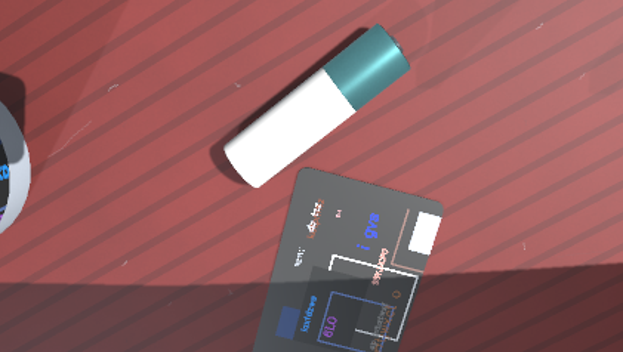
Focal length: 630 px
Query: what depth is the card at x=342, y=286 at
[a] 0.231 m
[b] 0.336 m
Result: a
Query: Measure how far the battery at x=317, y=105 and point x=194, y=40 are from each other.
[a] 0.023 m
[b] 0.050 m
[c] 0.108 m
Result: b
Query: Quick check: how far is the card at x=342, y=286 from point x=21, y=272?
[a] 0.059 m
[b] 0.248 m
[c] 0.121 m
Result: c
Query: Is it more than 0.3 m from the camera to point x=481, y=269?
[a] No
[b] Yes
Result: a
